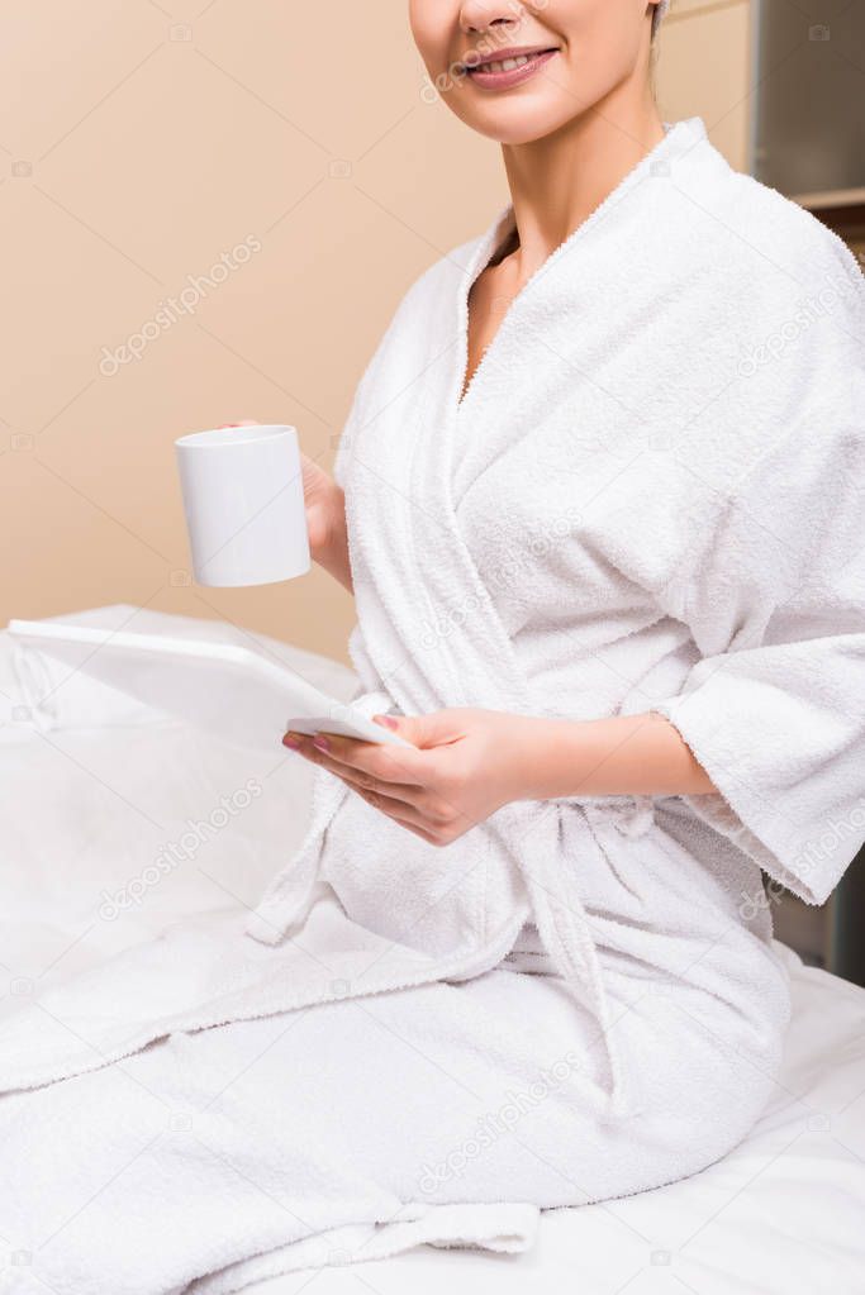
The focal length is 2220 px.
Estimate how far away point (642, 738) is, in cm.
132.8
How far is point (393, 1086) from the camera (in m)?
1.288
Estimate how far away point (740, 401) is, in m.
1.335
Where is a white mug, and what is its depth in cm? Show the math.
Pixel: (243, 505)
Edge pixels: (232, 428), (256, 582)
Size in the image = √((256 - 232)² + (582 - 428)²) = 156 px
Real size ≈ 9.6 cm
Distance = focal length · real size / size in the image = 2220 · 9.6 / 156 = 136.6 cm
